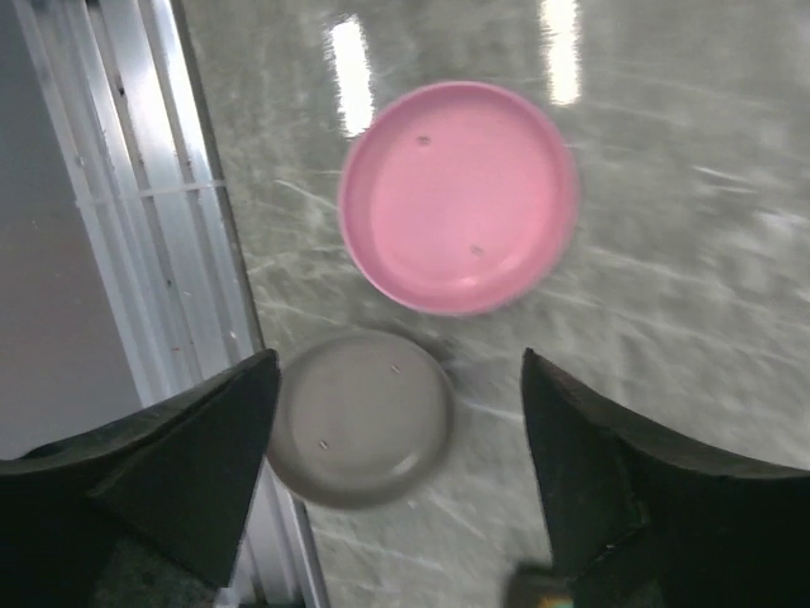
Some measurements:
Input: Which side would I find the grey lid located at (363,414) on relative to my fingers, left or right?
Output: Confirmed: left.
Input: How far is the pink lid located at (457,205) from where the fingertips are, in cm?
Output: Something like 13.4 cm.
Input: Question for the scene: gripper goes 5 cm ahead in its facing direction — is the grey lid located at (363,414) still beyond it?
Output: Yes.
